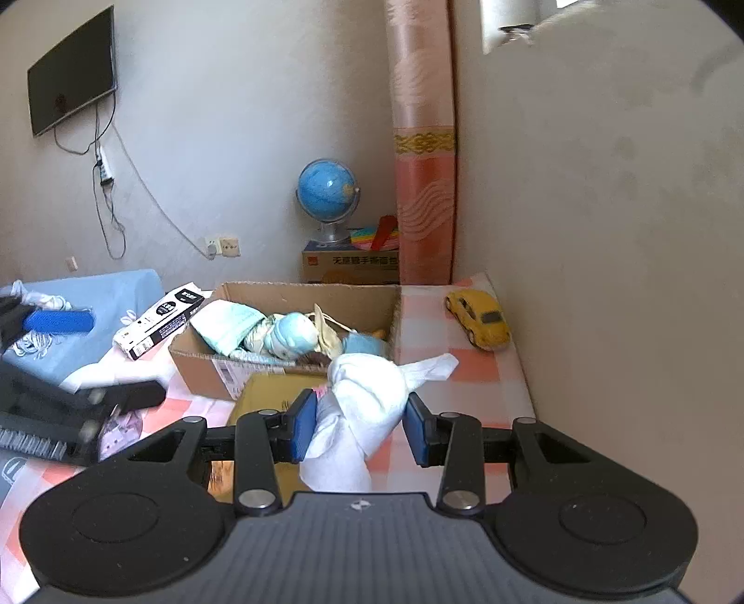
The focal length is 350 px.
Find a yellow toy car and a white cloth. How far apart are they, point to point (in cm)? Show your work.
Yellow toy car: at (476, 309), depth ≈ 39.5 cm
White cloth: at (362, 405), depth ≈ 12.6 cm
Gap in the image plane ≈ 14.3 cm
Depth gap = 39.5 - 12.6 = 26.9 cm
Straight-line distance = √(gap in the image plane² + depth gap²) = √(14.3² + 26.9²) = 30.5 cm
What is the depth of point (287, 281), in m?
1.469
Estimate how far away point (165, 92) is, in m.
1.016
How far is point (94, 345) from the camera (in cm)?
67.9
